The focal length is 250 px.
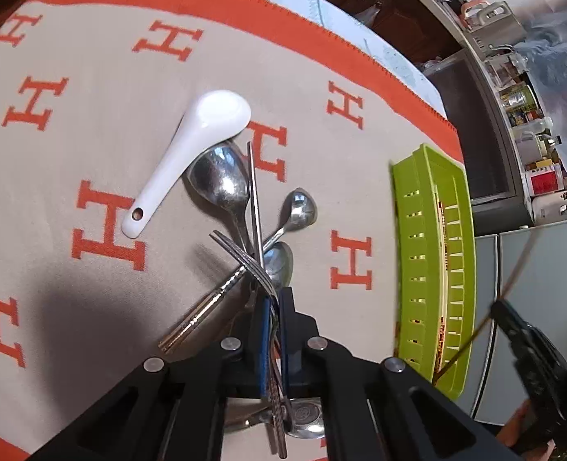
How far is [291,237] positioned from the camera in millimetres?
173

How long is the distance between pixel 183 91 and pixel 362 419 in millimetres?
195

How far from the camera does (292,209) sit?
6.74 inches

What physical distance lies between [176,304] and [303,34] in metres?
0.284

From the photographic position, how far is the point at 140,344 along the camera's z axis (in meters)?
0.115

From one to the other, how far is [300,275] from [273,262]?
25 millimetres

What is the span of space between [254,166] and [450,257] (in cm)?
27.1

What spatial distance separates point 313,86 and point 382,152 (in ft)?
0.322

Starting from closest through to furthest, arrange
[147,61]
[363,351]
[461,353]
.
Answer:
1. [147,61]
2. [363,351]
3. [461,353]

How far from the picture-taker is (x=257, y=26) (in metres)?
0.185

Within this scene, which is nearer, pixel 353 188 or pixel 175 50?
pixel 175 50

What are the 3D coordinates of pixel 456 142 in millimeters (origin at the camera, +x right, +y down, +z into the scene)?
(328, -162, 369)

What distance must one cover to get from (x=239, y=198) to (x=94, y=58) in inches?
6.29

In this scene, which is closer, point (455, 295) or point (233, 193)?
point (233, 193)

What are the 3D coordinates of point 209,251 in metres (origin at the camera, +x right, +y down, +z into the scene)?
(-0.044, 0.013, 0.144)

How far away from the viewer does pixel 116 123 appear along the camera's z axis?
0.122m

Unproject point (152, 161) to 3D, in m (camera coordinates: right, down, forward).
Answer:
(-0.079, -0.042, 0.132)

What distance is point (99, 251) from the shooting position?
0.112 meters

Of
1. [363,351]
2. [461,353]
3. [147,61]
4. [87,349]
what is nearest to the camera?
[87,349]

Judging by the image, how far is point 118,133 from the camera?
12.3 cm

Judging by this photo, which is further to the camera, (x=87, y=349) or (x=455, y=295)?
(x=455, y=295)

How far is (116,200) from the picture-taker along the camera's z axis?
4.71 inches

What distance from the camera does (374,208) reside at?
220 mm
